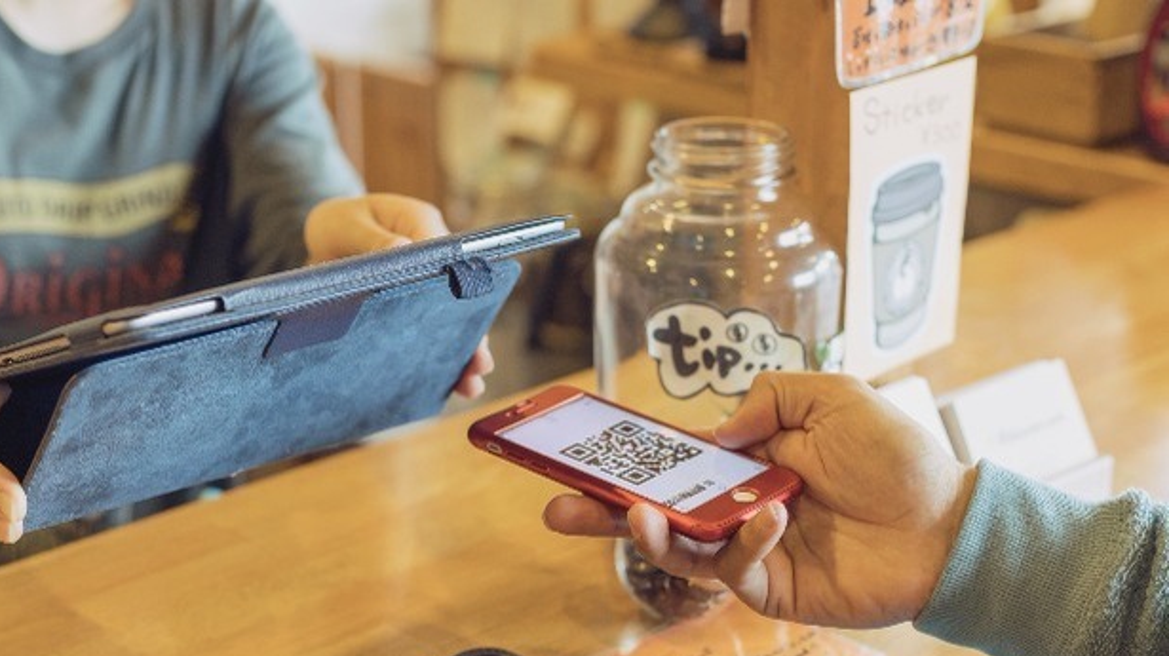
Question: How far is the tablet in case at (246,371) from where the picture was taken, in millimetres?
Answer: 1060 millimetres

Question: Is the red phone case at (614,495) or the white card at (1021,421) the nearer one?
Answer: The red phone case

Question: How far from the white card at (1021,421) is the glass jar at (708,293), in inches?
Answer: 6.6 inches

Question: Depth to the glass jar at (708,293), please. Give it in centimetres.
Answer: 120.2 centimetres

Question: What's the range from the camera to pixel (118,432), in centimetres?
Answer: 103.5 centimetres

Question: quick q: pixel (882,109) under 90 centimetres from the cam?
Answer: No

